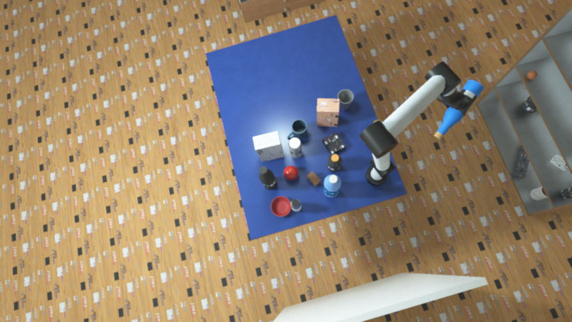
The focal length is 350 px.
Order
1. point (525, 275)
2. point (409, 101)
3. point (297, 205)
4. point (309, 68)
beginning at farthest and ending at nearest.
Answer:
point (525, 275) > point (309, 68) > point (297, 205) > point (409, 101)

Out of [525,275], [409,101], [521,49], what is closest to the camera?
[409,101]

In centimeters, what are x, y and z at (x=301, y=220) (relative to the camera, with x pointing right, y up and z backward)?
(6.5, -25.4, -151.0)

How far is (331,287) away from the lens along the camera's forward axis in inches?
80.78

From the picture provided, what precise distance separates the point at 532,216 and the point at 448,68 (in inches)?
61.18

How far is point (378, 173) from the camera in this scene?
1.360 metres

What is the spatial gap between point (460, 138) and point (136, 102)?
7.313ft

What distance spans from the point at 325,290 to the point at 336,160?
971 millimetres

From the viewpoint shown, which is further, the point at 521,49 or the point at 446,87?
the point at 521,49

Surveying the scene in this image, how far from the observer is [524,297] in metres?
1.950

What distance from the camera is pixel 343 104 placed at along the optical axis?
1.572 metres

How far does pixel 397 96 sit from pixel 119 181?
6.427 ft

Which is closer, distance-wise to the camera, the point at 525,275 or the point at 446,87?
the point at 446,87

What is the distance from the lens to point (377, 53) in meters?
2.473

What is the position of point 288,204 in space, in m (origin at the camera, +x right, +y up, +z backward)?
(0.010, -0.187, -1.524)

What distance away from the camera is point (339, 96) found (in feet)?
5.223

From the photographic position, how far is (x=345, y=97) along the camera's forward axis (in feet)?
5.337

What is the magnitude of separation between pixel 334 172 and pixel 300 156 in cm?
16.8

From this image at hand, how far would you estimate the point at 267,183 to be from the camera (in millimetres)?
1429

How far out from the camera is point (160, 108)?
2496 mm

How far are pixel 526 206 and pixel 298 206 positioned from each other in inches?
59.74

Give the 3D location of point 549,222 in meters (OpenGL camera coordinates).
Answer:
(1.547, -0.357, -2.053)

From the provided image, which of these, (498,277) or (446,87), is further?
(498,277)
